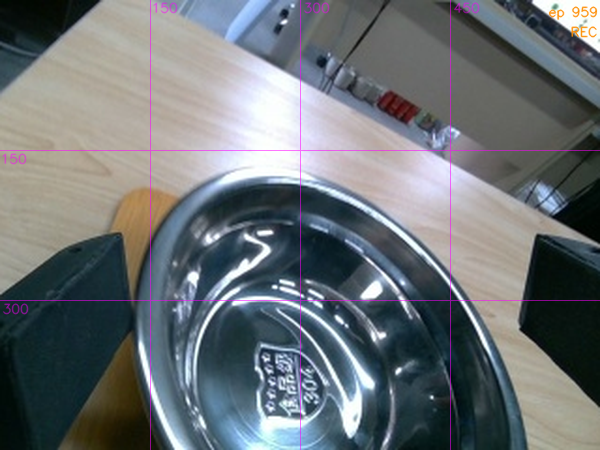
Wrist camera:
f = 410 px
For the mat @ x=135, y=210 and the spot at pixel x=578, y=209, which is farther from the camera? The spot at pixel x=578, y=209
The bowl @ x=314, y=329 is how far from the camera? 16.8 centimeters
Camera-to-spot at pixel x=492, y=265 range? 32.2 centimeters
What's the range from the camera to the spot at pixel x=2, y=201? 14.7 centimeters
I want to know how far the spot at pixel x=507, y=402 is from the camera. 13.8 centimeters
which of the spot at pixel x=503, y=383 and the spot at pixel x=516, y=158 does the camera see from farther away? The spot at pixel x=516, y=158
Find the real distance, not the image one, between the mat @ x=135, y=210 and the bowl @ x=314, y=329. 9.1 centimeters
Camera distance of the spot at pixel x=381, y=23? 139.2 centimeters
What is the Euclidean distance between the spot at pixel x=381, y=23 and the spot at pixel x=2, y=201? 147.0 centimeters
